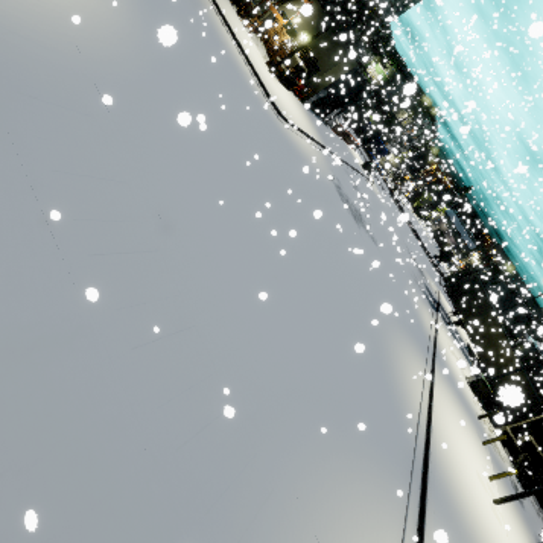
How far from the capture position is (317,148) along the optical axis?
112 feet

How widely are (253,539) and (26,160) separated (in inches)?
236

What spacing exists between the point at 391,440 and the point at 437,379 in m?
11.7

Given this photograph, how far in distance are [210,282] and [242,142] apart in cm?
898

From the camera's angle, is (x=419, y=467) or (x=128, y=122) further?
(x=419, y=467)

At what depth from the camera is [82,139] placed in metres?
7.74

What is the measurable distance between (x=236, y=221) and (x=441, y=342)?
2701 cm

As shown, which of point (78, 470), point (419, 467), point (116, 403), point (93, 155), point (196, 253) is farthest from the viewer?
point (419, 467)

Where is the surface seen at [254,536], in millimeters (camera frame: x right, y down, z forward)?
(-275, 3567, 6909)

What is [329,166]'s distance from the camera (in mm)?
34688

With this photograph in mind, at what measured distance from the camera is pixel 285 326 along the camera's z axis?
38.8 ft

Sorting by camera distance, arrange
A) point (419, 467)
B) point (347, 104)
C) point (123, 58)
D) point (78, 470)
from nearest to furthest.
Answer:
point (78, 470)
point (123, 58)
point (419, 467)
point (347, 104)

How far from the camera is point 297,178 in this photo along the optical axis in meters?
22.3

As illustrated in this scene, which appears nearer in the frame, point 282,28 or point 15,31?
point 15,31

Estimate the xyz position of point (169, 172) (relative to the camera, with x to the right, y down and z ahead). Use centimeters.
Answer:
(-223, -216, 1022)

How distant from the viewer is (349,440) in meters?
11.8

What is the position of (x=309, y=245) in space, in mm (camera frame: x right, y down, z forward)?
(1280, -997, 17948)

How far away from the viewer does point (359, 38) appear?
51.9 meters

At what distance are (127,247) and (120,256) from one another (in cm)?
31

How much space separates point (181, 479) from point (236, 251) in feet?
20.1

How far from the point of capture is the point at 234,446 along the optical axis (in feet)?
24.6

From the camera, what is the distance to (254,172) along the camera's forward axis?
16.4 m

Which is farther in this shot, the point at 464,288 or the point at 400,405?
the point at 464,288
